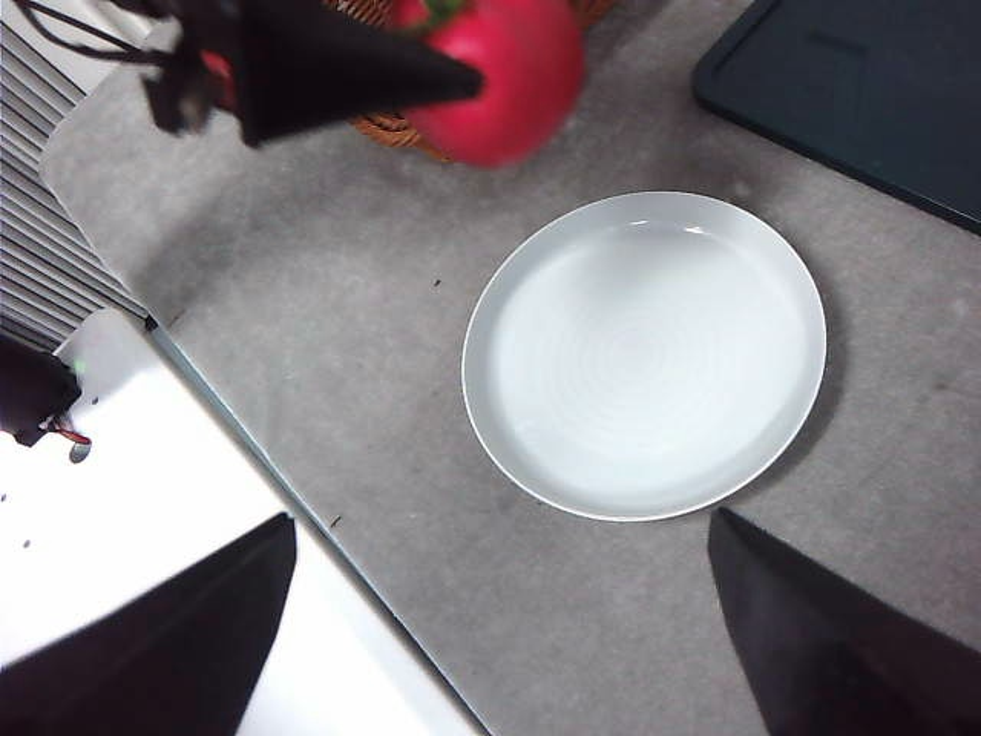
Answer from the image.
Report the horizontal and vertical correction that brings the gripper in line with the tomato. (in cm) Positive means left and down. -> 0.1, -7.9
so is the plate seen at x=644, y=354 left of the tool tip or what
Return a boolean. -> false
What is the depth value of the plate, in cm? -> 36.7
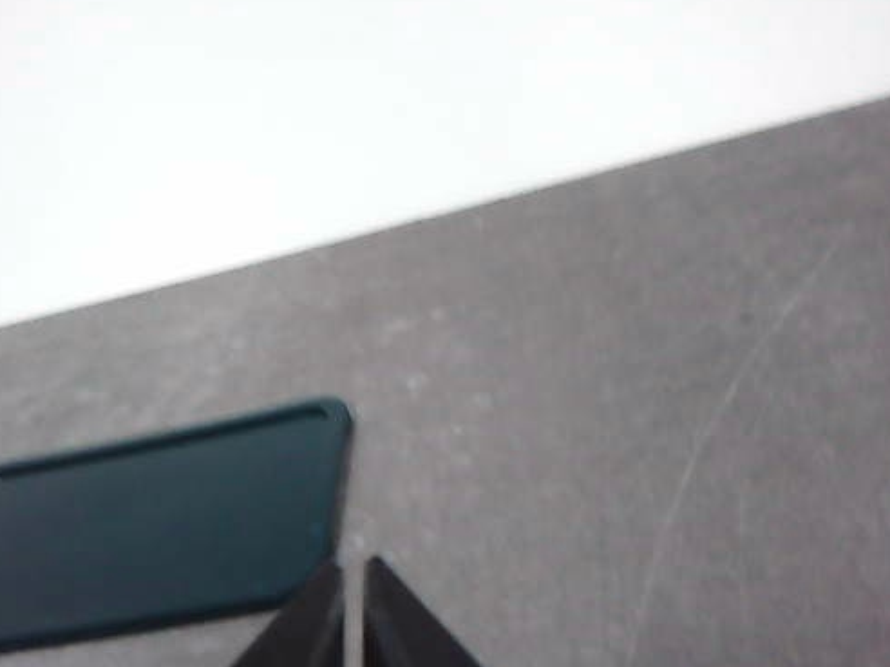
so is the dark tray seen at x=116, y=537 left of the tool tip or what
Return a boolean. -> true
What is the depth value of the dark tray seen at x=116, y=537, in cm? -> 44.4
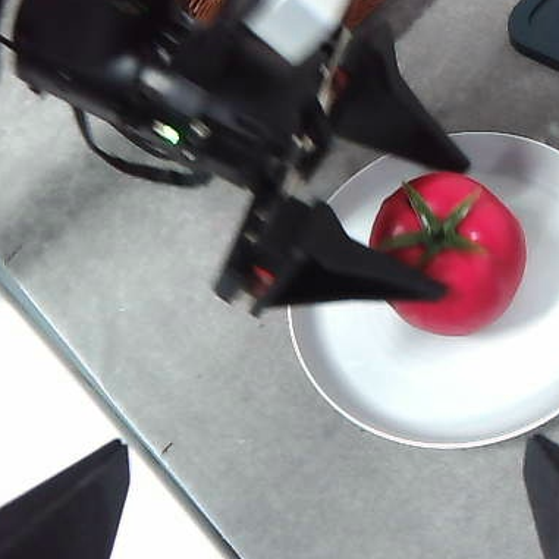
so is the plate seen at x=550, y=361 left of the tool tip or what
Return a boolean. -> false
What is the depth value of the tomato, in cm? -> 29.7
